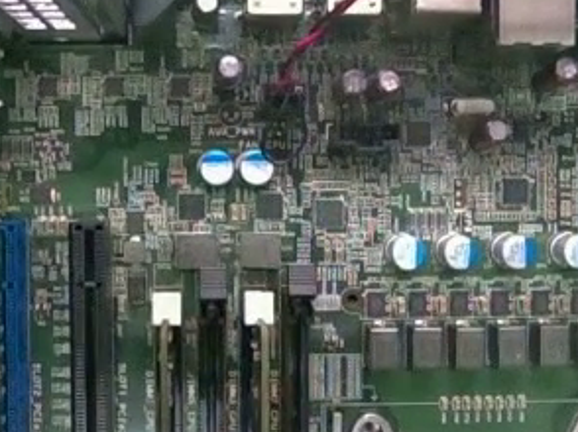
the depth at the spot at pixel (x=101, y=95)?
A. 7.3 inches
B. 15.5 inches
A
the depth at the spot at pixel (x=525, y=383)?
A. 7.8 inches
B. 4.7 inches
A
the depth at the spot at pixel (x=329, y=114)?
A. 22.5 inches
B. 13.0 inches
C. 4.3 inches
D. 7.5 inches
D
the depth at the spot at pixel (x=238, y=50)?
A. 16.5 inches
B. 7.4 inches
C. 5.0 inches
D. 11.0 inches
B
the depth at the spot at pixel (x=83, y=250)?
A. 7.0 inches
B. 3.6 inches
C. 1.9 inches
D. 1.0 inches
A
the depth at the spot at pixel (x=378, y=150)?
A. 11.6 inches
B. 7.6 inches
B
